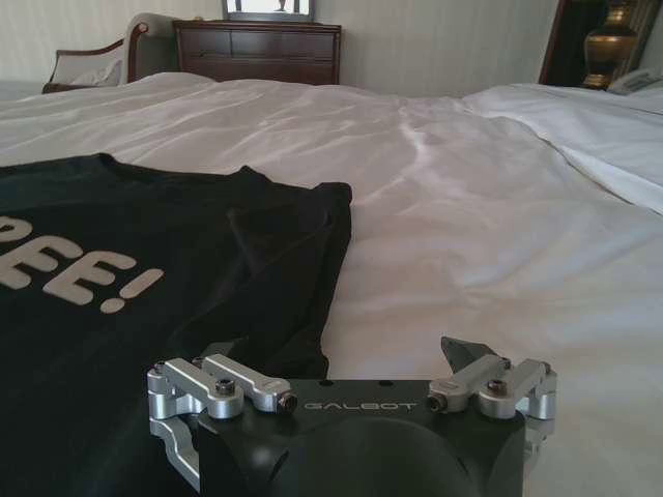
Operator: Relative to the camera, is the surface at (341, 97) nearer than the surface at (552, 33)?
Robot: Yes
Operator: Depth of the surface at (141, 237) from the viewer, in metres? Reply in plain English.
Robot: From where the picture was taken, the surface at (141, 237) is about 0.3m away.
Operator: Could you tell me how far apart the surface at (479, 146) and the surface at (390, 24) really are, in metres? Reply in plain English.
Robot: The Euclidean distance from the surface at (479, 146) to the surface at (390, 24) measures 2.9m.
